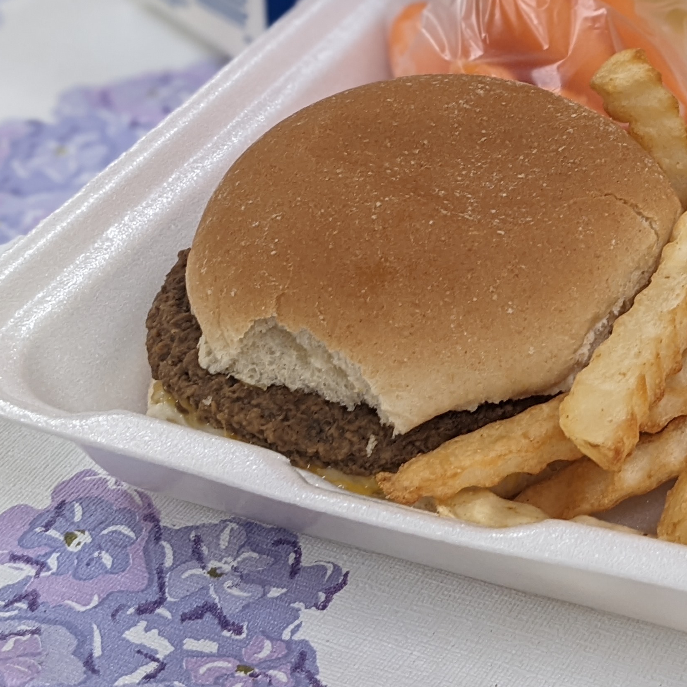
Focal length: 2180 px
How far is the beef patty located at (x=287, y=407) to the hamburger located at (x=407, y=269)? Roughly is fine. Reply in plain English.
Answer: 3 centimetres
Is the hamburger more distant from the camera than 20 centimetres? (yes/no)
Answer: Yes.
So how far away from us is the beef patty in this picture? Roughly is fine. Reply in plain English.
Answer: Looks like 40 centimetres.
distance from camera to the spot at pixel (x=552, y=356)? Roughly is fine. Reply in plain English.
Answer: 40 centimetres, roughly.
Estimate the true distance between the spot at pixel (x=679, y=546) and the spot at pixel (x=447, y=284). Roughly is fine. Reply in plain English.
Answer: It's about 7 centimetres.
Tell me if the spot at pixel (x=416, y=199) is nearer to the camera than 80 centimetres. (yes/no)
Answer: Yes.
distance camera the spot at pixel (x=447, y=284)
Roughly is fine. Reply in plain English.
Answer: Looks like 40 centimetres.
